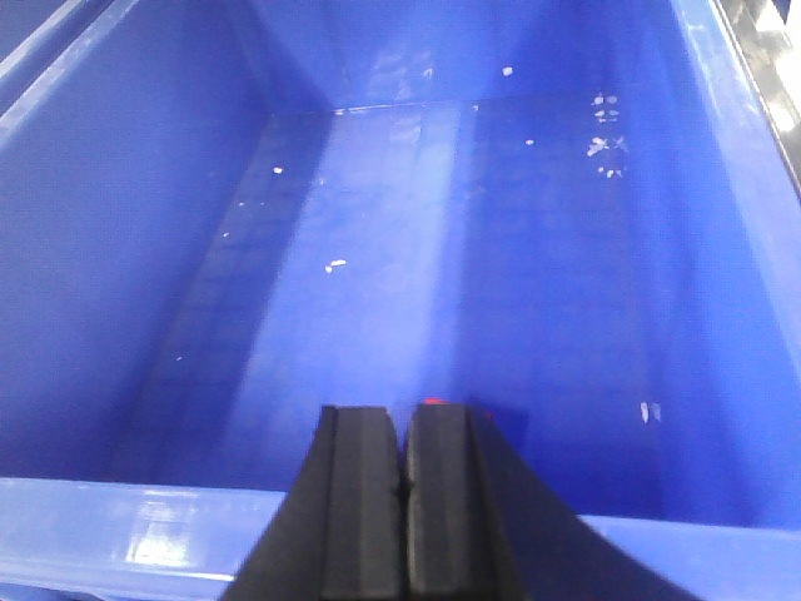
<question>In the approach direction, what's the distance between the fingertips and the large blue bin, in cm? Round it. Return JSON.</question>
<answer>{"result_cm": 40}</answer>
<question>Relative to the TCP, is the large blue bin off to the right? Return JSON.</question>
<answer>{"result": false}</answer>
